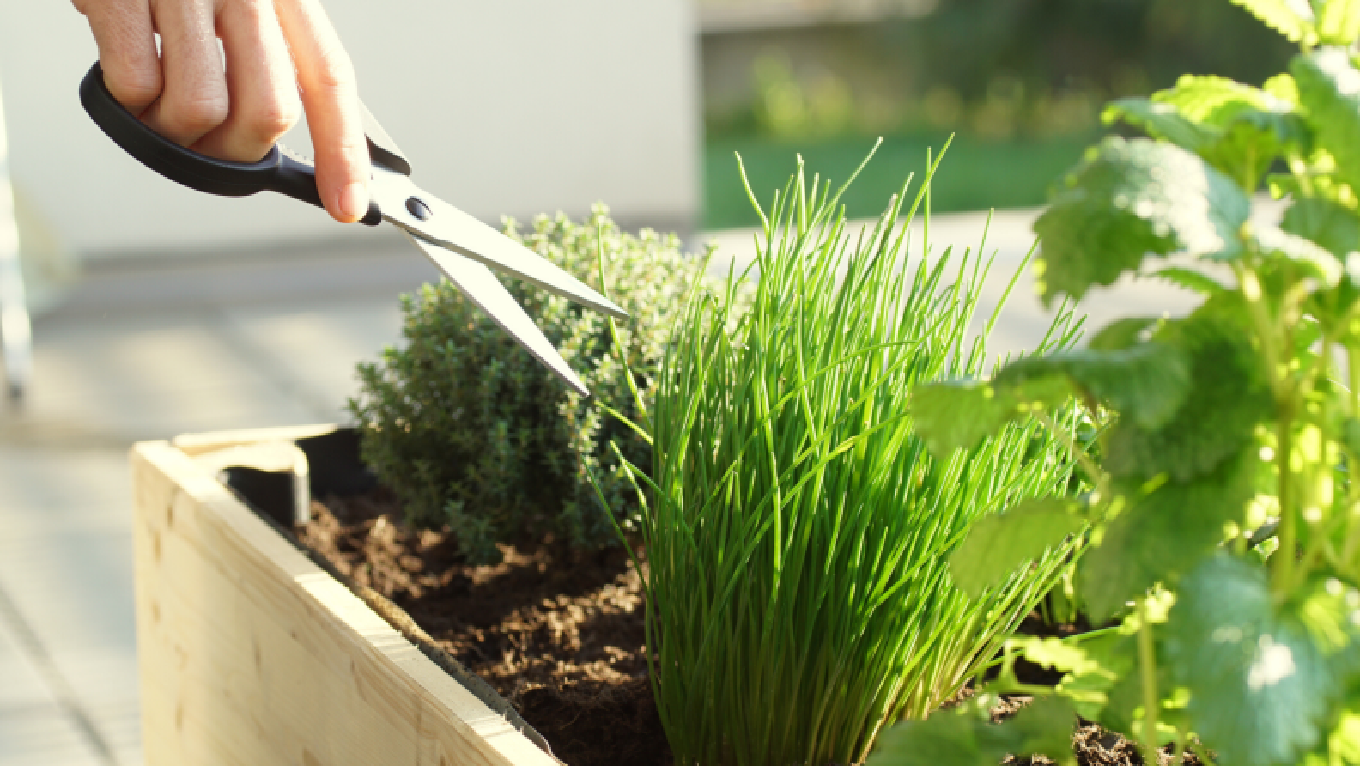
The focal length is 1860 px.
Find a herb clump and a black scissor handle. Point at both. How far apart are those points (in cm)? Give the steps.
Herb clump: pixel (510, 406), depth ≈ 79.0 cm
Black scissor handle: pixel (201, 165), depth ≈ 58.7 cm
Gap in the image plane ≈ 11.1 cm
Depth gap = 79.0 − 58.7 = 20.3 cm
Straight-line distance = √(gap in the image plane² + depth gap²) = √(11.1² + 20.3²) = 23.1 cm
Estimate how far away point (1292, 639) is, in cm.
42.2
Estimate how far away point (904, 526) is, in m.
0.584
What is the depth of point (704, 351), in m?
0.613
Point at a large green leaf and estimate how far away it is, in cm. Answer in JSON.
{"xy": [1053, 385], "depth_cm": 46.7}
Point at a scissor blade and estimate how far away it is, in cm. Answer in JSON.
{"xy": [478, 241], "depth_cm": 64.2}
